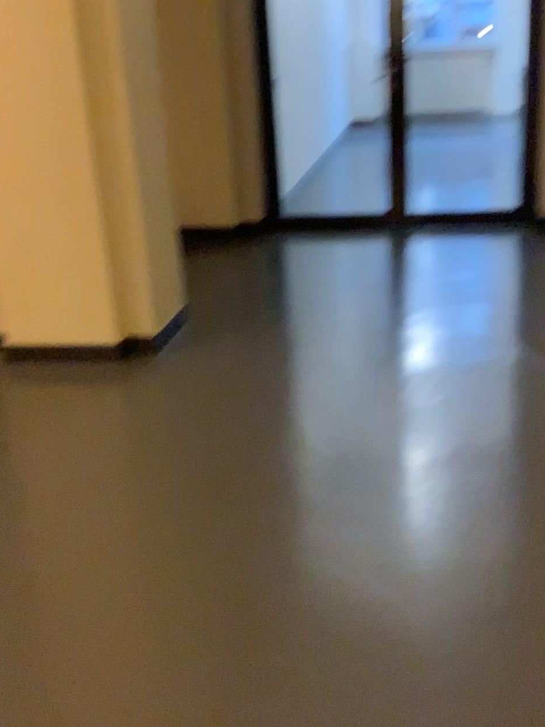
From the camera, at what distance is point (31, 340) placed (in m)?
4.34

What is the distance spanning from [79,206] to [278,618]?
2.46m

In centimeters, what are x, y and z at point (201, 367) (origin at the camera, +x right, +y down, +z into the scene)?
(-31, 2, 403)

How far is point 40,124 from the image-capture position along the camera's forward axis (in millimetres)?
4035

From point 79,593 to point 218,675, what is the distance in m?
0.55

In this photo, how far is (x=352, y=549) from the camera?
8.44 ft

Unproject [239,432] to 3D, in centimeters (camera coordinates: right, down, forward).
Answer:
(-12, 25, 341)

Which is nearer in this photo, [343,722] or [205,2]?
[343,722]

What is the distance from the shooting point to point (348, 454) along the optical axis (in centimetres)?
316

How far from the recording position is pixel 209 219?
4.50m

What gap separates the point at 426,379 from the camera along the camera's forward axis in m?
3.66

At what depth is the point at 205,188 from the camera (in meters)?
4.45

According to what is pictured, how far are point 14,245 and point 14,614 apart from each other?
2127mm

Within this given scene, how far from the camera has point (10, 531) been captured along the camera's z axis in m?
2.88

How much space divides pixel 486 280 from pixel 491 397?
1343 millimetres

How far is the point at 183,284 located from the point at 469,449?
2187 mm

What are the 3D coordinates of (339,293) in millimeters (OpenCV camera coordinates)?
(332, -347, 4581)

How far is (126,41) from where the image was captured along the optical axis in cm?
386

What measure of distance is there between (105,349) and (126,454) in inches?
41.5
